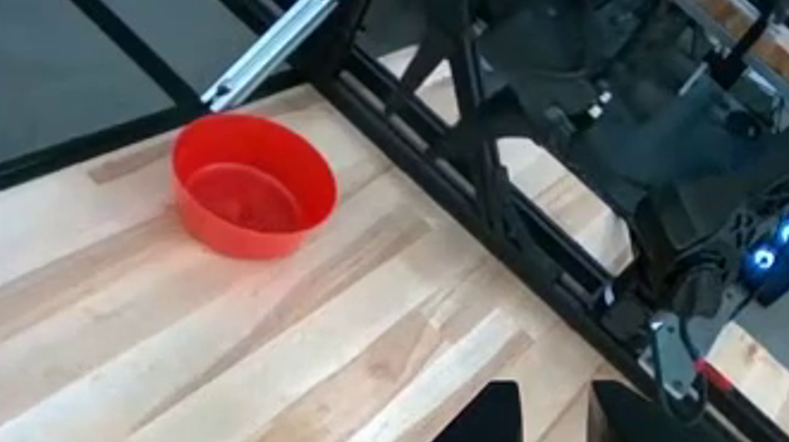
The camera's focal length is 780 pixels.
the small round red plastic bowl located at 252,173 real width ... 11.6 centimeters
